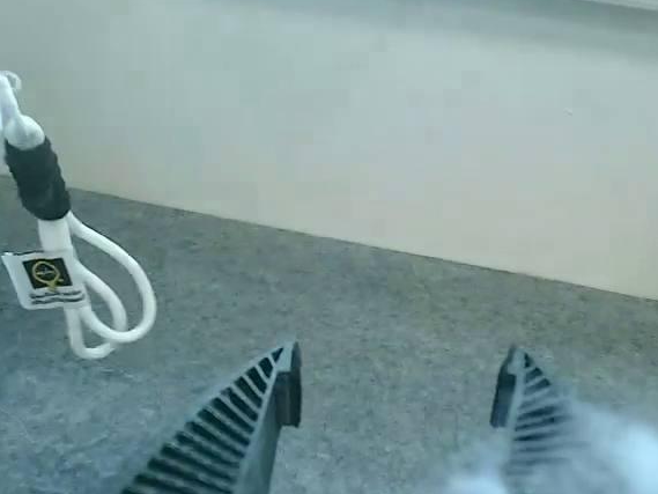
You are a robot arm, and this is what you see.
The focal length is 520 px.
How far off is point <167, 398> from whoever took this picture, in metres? 0.336
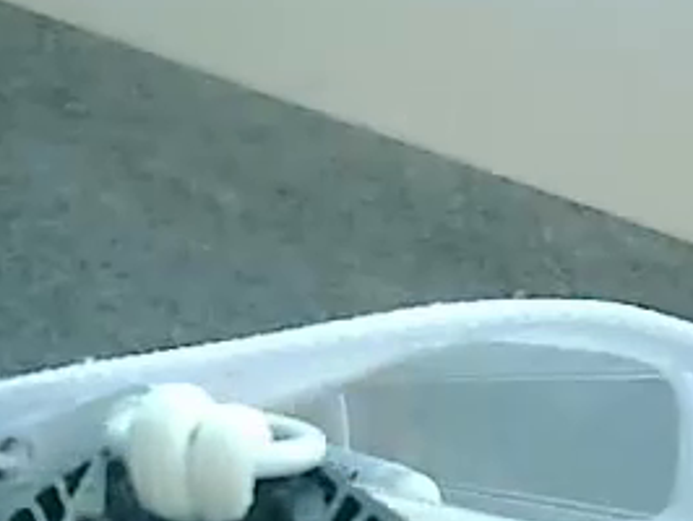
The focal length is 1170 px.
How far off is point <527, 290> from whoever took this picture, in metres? 0.486
